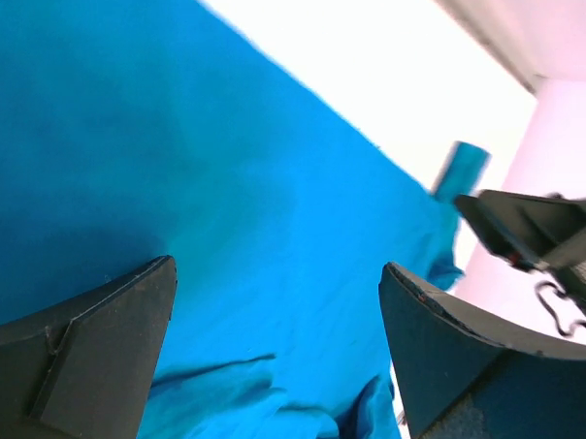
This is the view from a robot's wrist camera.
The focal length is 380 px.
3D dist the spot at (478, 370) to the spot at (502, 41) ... 17.2 inches
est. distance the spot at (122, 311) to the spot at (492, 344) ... 3.5 inches
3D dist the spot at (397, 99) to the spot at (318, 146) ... 3.4 inches
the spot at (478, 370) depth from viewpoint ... 2.8 inches
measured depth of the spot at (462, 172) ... 16.9 inches
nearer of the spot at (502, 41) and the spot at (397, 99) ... The spot at (397, 99)
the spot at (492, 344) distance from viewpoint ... 2.7 inches
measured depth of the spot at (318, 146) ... 8.2 inches
